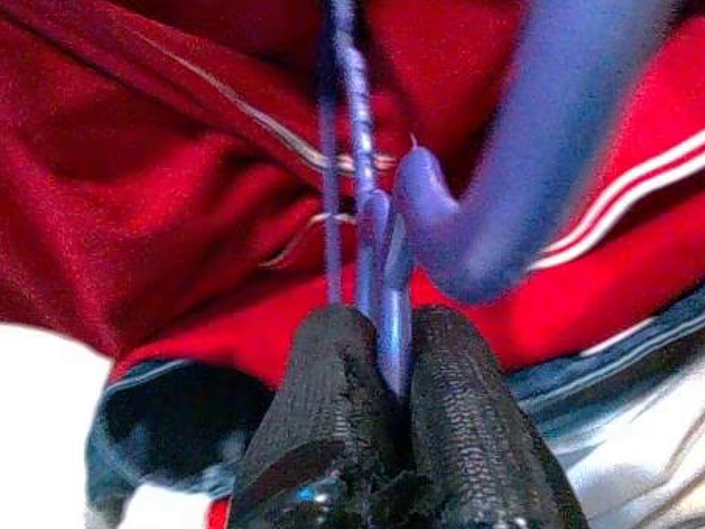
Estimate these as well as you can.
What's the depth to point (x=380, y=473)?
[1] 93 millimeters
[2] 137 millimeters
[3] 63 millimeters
3
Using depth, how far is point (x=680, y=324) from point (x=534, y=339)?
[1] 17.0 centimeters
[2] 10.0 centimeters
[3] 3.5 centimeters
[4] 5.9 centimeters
3
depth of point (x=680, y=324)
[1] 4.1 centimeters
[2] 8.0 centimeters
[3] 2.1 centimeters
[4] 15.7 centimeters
4
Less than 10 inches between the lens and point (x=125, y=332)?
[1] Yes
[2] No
1
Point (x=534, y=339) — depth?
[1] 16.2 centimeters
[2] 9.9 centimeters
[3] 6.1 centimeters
1
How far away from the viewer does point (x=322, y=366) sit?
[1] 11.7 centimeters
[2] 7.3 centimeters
2
